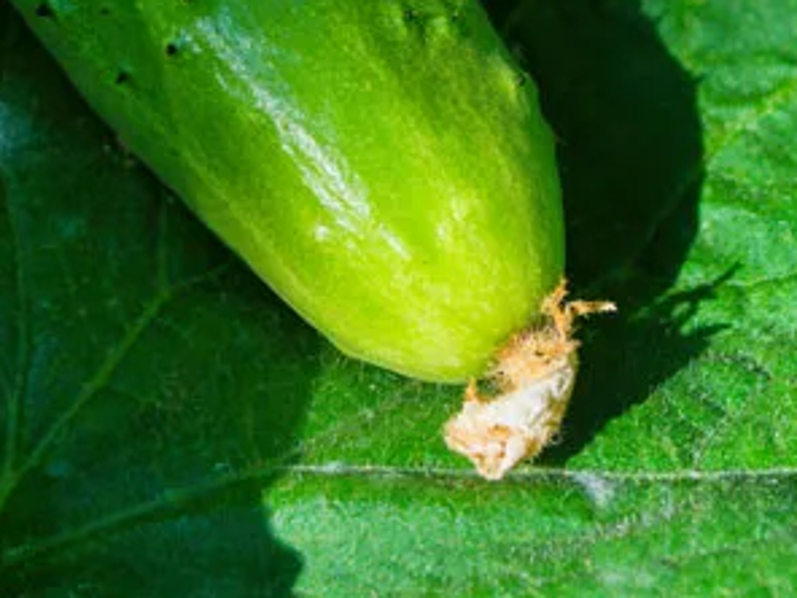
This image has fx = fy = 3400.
1. The cucumber blossom end @ (523, 391) is how far from the camera? Answer in centimeters. Just the number.
33.2
2. Tell me how far into the scene the spot at pixel (68, 184) sits, measured from the camera. Answer in centimeters. Just the number.
36.3
3. how far away is the spot at pixel (243, 130) from the camera in this shot
Answer in centimeters. Just the number.
33.6
4. Find the depth of the spot at pixel (372, 122). Answer in centimeters. Just the number.
33.2
5. Find the depth of the spot at pixel (25, 165). Answer in centimeters. Just the number.
36.3
6. distance from the cucumber blossom end @ (523, 391) to the spot at pixel (68, 184)? Answer in centimeters. Just the number.
5.8
7. Distance of the spot at pixel (372, 122) relative to the spot at pixel (243, 130)? Answer in centimeters. Just the number.
1.3
